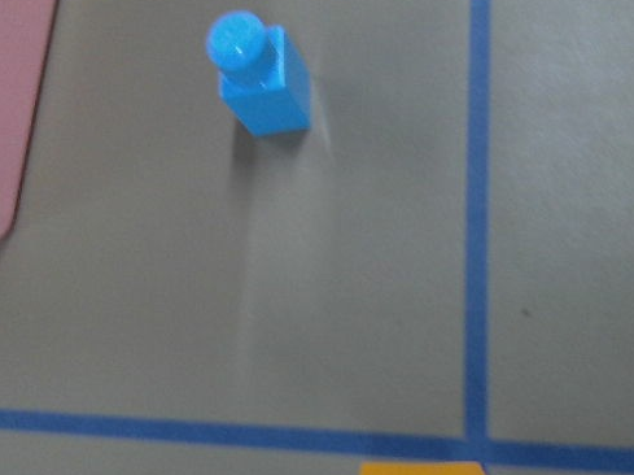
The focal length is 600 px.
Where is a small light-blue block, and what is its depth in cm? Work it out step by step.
Position in the image: (263, 75)
Opposite edges: (243, 12), (277, 131)
Apparent size = √((277 − 243)² + (131 − 12)²) = 124 px
Real size ≈ 5.6 cm
Distance from the camera = focal length × real size / apparent size = 600 × 5.6 / 124 = 27.1 cm
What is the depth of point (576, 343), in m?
0.24
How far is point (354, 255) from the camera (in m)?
0.27
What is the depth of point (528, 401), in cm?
24.1
